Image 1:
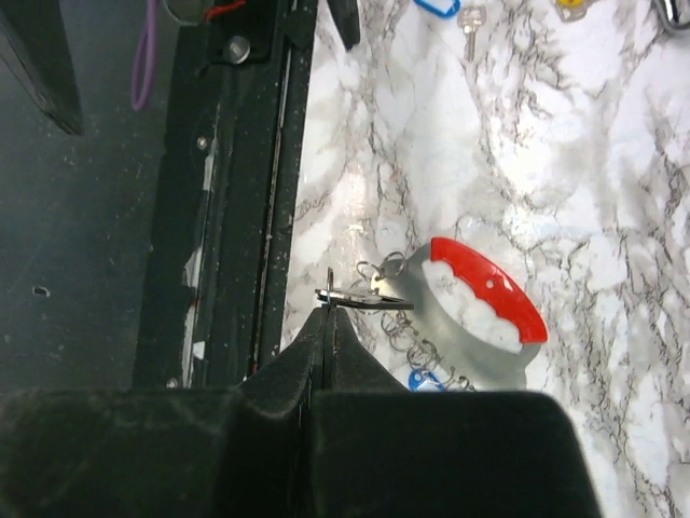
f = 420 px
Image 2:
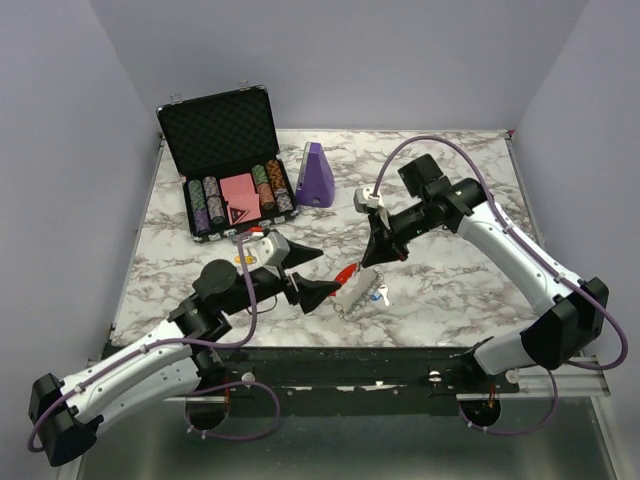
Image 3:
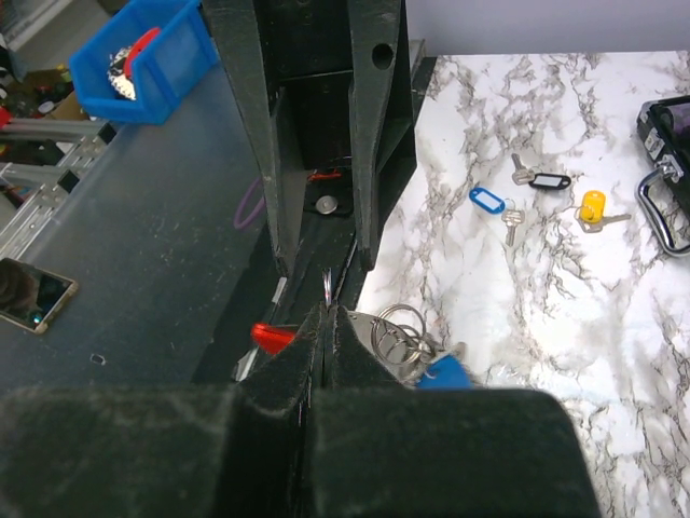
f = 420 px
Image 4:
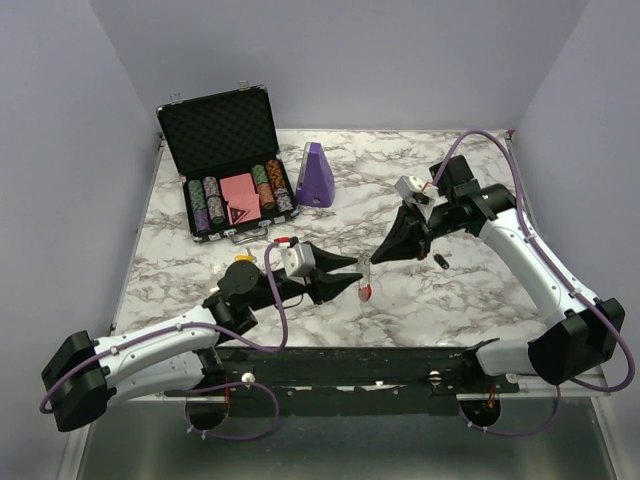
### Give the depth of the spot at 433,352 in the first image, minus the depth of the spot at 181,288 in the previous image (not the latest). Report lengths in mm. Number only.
-191

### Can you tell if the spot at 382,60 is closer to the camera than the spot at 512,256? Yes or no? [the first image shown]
no

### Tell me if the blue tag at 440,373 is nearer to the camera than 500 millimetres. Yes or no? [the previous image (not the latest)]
yes

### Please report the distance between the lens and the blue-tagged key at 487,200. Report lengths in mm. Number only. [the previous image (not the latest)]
506

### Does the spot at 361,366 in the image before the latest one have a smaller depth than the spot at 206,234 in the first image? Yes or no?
yes

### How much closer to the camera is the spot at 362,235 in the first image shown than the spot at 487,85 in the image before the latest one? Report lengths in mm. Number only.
250

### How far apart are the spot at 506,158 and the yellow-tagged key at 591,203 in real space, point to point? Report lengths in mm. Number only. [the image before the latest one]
119

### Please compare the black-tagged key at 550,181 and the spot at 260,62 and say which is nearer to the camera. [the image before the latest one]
spot at 260,62

